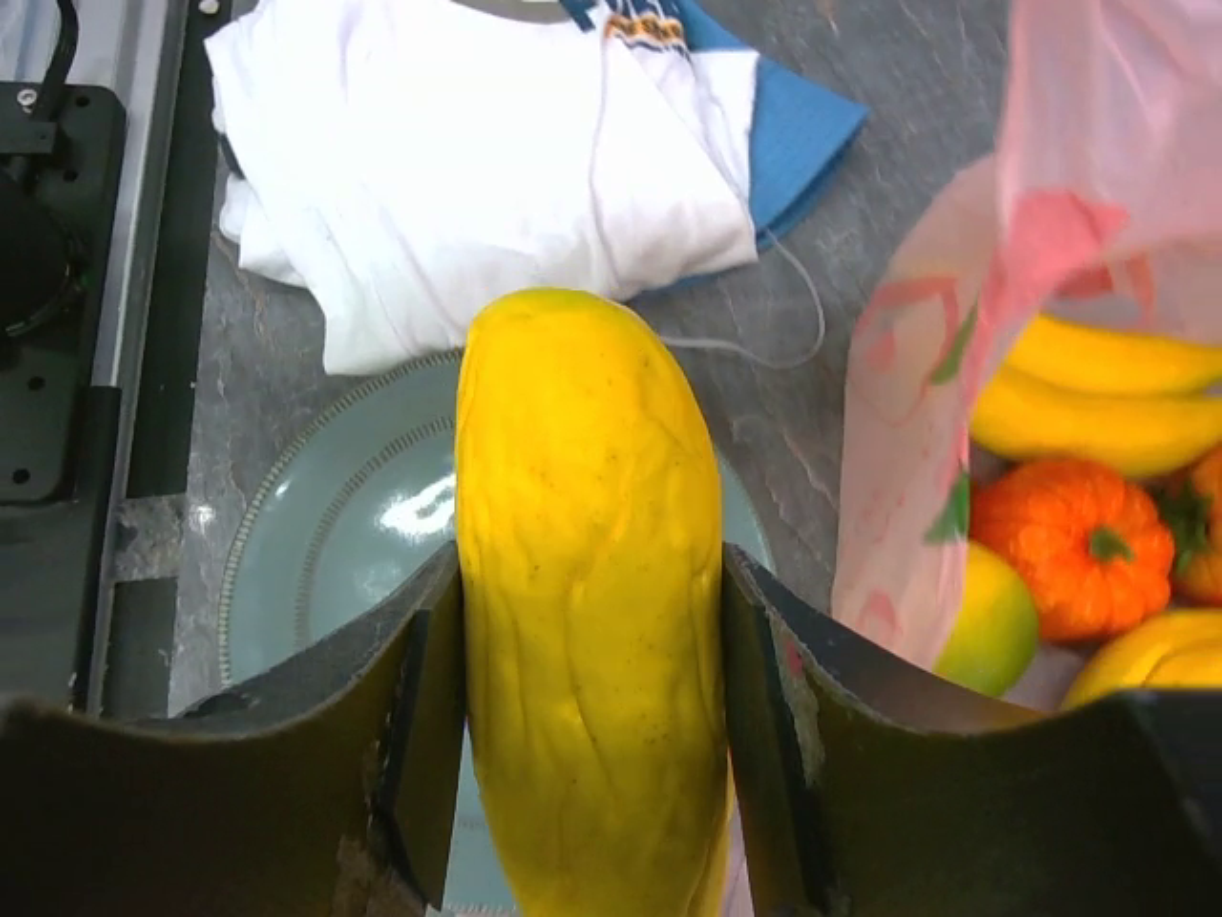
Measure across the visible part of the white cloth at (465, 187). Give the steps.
Real size ≈ 23.5 cm
Edge pixels: (228, 187), (747, 187)
Size in pixels = 747 − 228 = 519 px
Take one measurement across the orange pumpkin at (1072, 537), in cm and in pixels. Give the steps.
Real size ≈ 7.5 cm
Edge pixels: (1031, 462), (1124, 631)
Size in pixels = √((1124 − 1031)² + (631 − 462)²) = 193 px
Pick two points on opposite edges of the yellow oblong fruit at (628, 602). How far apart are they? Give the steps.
Real size ≈ 4.1 cm
Edge pixels: (464, 610), (718, 598)
Size in pixels = √((718 − 464)² + (610 − 598)²) = 254 px
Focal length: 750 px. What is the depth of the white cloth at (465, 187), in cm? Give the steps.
Distance from the camera = focal length × real size / size in pixels = 750 × 23.5 / 519 = 34.0 cm
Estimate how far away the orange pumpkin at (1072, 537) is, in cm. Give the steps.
Distance from the camera = focal length × real size / size in pixels = 750 × 7.5 / 193 = 29.1 cm
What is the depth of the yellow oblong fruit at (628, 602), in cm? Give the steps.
Distance from the camera = focal length × real size / size in pixels = 750 × 4.1 / 254 = 12.1 cm
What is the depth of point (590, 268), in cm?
31.9
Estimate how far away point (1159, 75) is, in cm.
13.1
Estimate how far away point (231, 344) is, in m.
0.331
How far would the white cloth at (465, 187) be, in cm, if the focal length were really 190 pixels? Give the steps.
Distance from the camera = focal length × real size / size in pixels = 190 × 23.5 / 519 = 8.6 cm
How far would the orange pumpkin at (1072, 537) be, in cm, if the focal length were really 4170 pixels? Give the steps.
Distance from the camera = focal length × real size / size in pixels = 4170 × 7.5 / 193 = 162.0 cm
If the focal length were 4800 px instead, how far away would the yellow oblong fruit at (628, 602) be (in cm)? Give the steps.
Distance from the camera = focal length × real size / size in pixels = 4800 × 4.1 / 254 = 77.5 cm
